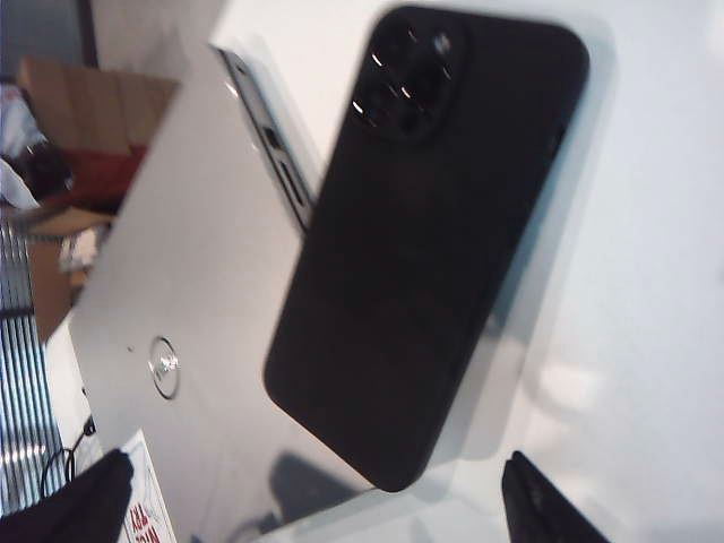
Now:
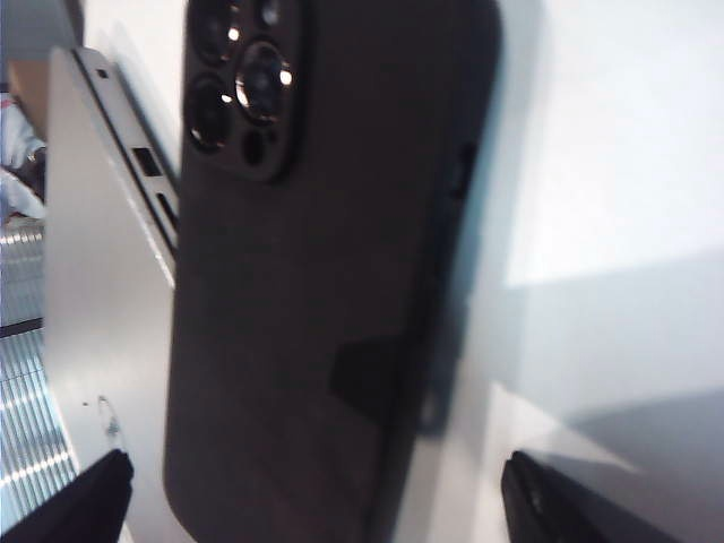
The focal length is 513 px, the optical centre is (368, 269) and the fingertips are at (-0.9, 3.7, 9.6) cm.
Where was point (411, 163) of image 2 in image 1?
[525, 135]
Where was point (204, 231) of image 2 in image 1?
[351, 178]
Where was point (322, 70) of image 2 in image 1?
[473, 79]
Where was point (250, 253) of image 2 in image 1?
[390, 193]
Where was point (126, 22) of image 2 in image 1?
[264, 33]
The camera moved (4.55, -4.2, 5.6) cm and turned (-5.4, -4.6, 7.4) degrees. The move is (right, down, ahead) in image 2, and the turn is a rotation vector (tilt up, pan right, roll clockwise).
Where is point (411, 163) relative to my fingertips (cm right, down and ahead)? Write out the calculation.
In image 1: (525, 135)
Lens distortion: small
Corrected for the turn = (525, 135) rotated by (5.4, 4.6, -7.4) degrees = (554, 54)
Shift in x = 554 - 411 = 143 px
Pixels from centre = 554 - 368 = 186 px
Depth = (focal length * move right - pixels from centre * move ahead) / shift = (513 * 4.55 - 186 * 5.6) / 143 = (2334.15 - 1041.6) / 143 = 1292.55 / 143 = 9.0 cm
Right of the camera = (x - centre x) * depth / focal length = (411 - 368) * 9.0 / 513 = 0.8 cm
Down from the camera = (y - centre y) * depth / focal length = (163 - 269) * 9.0 / 513 = -1.9 cm
From the fingertips = (right, down, depth) - fingertips = (0.8, -1.9, 9.0) - (-0.9, 3.7, 9.6) = (1.7, -5.6, -0.6) cm
Between the fingers? no
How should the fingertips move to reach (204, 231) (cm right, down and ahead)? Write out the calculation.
In image 1: (351, 178)
Lens distortion: small
Corrected for the turn = (351, 178) rotated by (5.4, 4.6, -7.4) degrees = (377, 128)
Shift in x = 377 - 204 = 173 px
Pixels from centre = 377 - 368 = 9 px
Depth = (focal length * move right - pixels from centre * move ahead) / shift = (513 * 4.55 - 9 * 5.6) / 173 = (2334.15 - 50.4) / 173 = 2283.75 / 173 = 13.2 cm
Right of the camera = (x - centre x) * depth / focal length = (204 - 368) * 13.2 / 513 = -4.2 cm
Down from the camera = (y - centre y) * depth / focal length = (231 - 269) * 13.2 / 513 = -1.0 cm
From the fingertips = (right, down, depth) - fingertips = (-4.2, -1.0, 13.2) - (-0.9, 3.7, 9.6) = (-3.3, -4.7, 3.6) cm
Between the fingers? no
